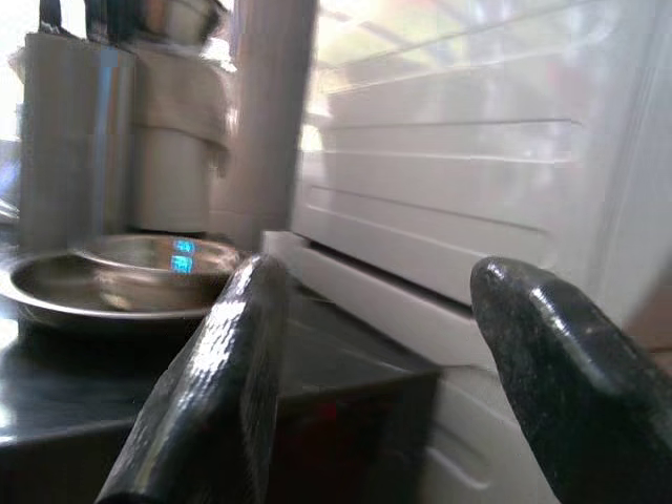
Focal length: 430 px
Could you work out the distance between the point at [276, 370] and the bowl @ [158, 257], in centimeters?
36.1 centimeters
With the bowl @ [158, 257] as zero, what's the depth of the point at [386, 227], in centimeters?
8.1 centimeters
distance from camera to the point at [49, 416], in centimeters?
21.4 centimeters
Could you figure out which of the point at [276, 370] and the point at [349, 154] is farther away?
The point at [349, 154]
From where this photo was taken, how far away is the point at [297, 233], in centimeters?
65.4 centimeters
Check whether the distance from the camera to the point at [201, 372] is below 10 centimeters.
Yes
